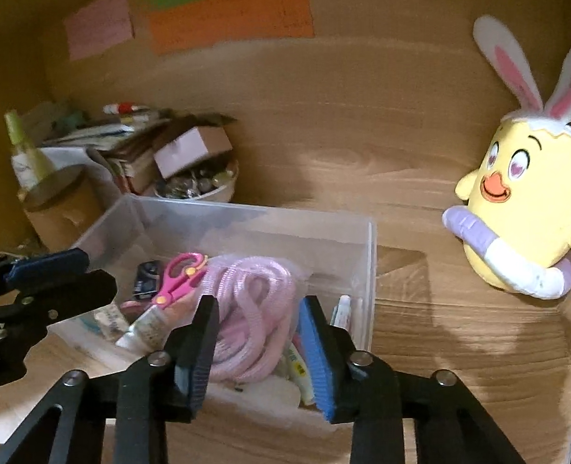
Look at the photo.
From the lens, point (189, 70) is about 31.3 cm away.
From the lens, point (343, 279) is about 27.3 cm away.
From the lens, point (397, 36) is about 23.9 cm away.
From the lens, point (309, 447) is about 16.0 cm away.
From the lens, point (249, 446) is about 16.1 cm away.
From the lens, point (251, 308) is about 19.7 cm away.
